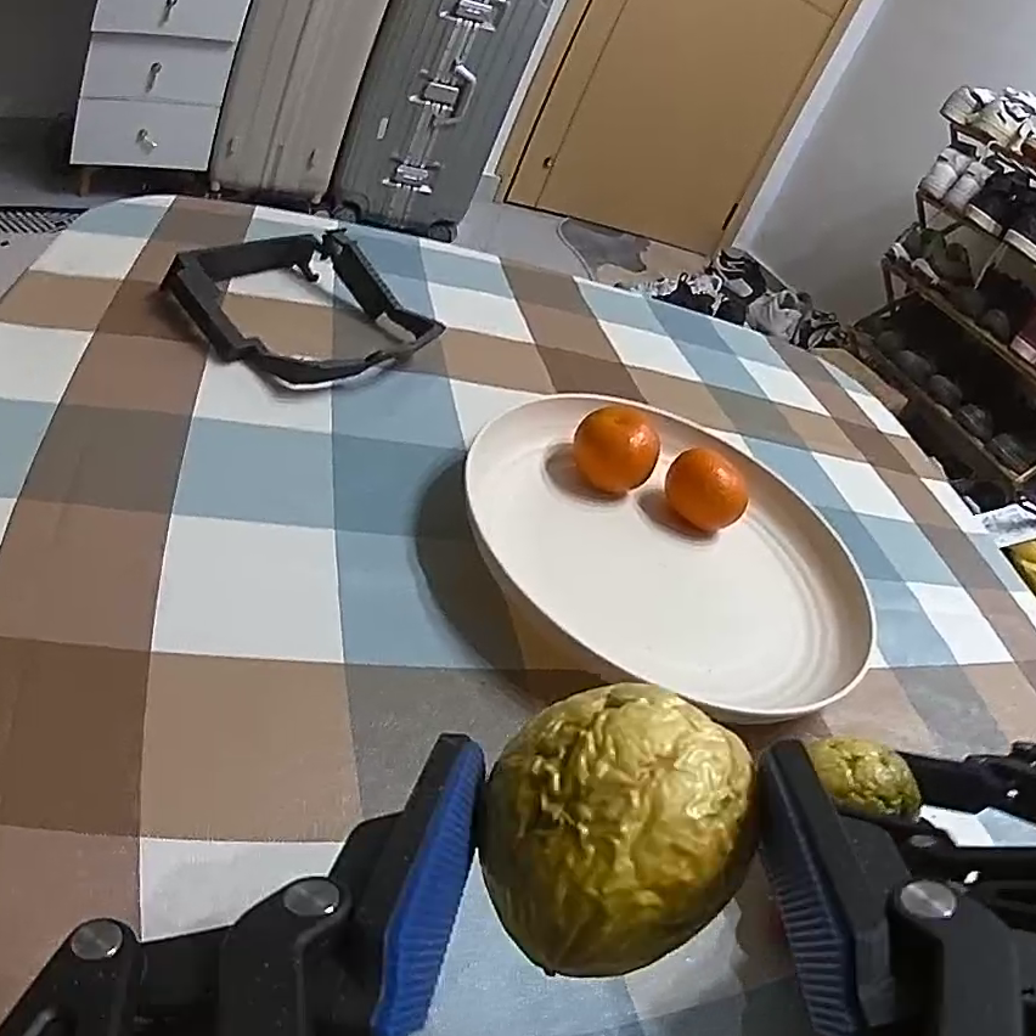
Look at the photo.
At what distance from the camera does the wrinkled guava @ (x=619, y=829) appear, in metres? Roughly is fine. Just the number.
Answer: 0.10
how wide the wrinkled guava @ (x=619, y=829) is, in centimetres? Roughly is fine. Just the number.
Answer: 4
